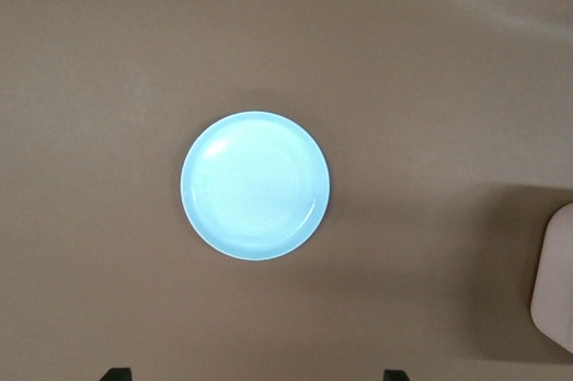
**Does the light blue plate fit in 0.09 m of space side to side? Reply YES or NO.**
NO

